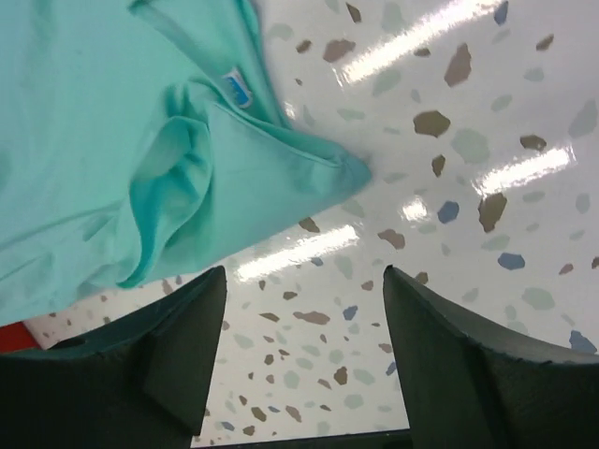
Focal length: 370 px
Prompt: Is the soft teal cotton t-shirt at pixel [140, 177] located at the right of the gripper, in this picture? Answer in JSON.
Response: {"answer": false}

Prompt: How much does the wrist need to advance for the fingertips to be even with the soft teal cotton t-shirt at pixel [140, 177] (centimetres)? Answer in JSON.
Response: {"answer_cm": 9.9}

